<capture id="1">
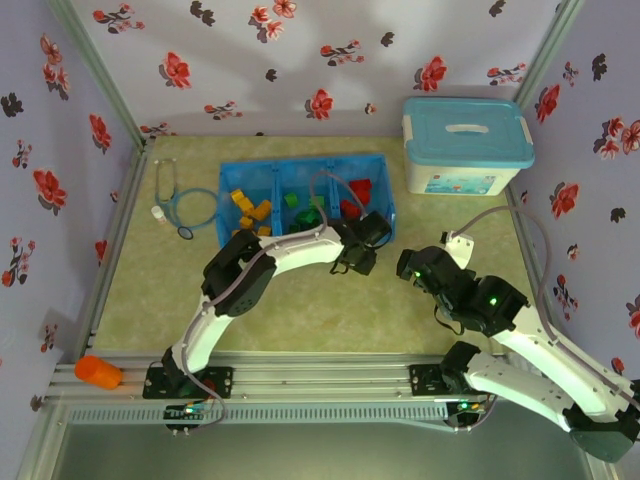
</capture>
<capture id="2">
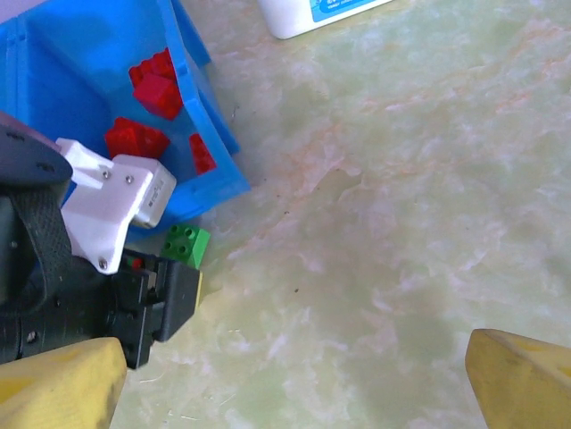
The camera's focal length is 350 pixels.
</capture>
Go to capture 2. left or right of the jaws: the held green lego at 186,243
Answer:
Left
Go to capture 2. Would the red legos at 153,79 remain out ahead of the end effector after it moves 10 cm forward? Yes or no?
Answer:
Yes
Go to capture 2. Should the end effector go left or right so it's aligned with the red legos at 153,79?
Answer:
Left
